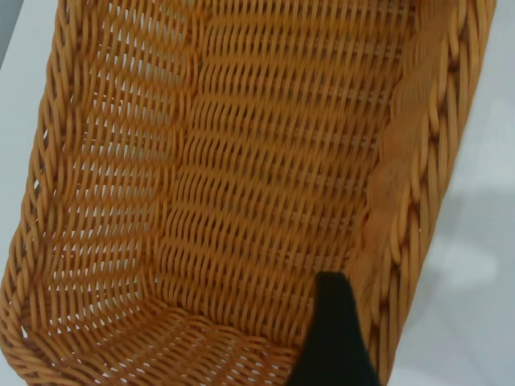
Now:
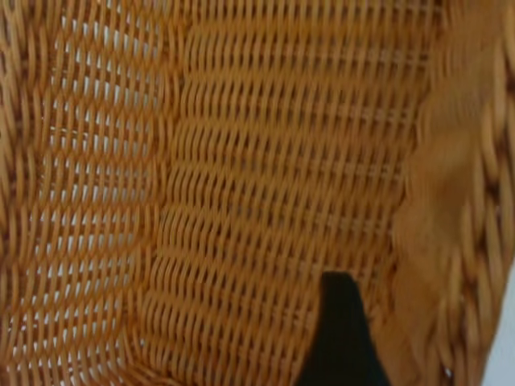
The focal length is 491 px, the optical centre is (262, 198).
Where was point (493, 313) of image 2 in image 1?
[430, 225]
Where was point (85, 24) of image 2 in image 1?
[127, 10]
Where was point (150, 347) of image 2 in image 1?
[164, 284]
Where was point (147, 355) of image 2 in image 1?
[161, 290]
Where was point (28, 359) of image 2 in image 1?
[65, 283]
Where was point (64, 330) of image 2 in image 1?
[94, 263]
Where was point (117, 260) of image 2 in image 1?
[140, 209]
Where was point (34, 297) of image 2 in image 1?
[73, 231]
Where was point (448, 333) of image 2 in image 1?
[399, 239]
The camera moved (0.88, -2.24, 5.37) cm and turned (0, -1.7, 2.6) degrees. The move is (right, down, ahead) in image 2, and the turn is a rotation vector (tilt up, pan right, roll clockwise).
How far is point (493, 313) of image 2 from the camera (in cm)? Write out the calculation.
In image 1: (430, 225)
Lens distortion: small
Without the rotation = (430, 225) rotated by (0, 1.7, -2.6) degrees = (448, 217)
Shift in y = 217 - 313 = -96 px
Pixels from centre = 217 - 198 = 19 px
Depth = (focal length × move down - pixels from centre × move ahead) / shift = (491 × (-2.24) - 19 × 5.37) / (-96) = (-1099.84 - 102.03) / (-96) = -1201.87 / (-96) = 12.5 cm
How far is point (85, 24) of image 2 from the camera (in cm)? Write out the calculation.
In image 1: (127, 10)
Lens distortion: small
Without the rotation = (127, 10) rotated by (0, 1.7, -2.6) degrees = (134, 17)
Shift in x = 134 - 85 = 49 px
Pixels from centre = 134 - 262 = -128 px
Depth = (focal length × move right - pixels from centre × move ahead) / shift = (491 × 0.88 - (-128) × 5.37) / 49 = (432.08 - (-687.36)) / 49 = 1119.44 / 49 = 22.8 cm
